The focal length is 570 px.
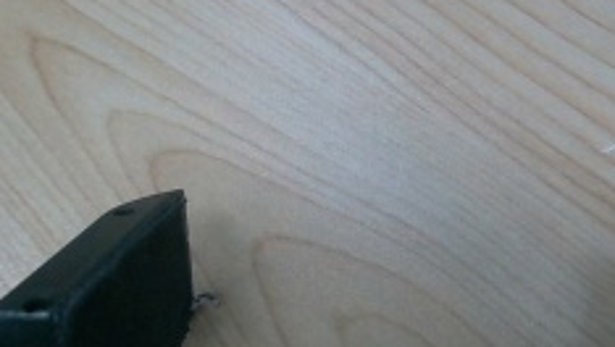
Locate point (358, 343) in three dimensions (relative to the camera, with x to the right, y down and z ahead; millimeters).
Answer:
(9, 29, 98)

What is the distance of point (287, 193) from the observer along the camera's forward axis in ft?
0.37

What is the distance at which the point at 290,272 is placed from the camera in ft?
0.34

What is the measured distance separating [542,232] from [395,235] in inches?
1.10

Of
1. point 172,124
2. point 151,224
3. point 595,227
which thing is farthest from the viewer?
point 172,124

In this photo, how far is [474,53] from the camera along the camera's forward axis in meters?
0.13

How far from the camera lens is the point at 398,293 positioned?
10.1 centimetres

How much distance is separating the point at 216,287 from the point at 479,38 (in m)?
0.08

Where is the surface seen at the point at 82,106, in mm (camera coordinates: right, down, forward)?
(-48, -14, 128)

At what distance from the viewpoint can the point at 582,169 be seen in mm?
110

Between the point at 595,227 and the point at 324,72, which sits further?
the point at 324,72

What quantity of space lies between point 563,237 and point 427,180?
28 mm

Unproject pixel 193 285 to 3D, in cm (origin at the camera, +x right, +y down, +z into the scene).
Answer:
(-2.1, 2.1, 10.6)

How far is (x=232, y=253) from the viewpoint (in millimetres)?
108

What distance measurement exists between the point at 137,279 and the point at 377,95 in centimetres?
6.8

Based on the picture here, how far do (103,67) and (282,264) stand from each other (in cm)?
6.4

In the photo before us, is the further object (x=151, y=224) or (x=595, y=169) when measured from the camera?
(x=595, y=169)

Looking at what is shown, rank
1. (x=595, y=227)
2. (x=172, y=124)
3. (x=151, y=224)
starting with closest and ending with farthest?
1. (x=151, y=224)
2. (x=595, y=227)
3. (x=172, y=124)

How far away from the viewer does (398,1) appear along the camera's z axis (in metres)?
0.14

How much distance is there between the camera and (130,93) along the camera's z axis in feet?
0.42

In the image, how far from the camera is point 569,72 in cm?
12.2
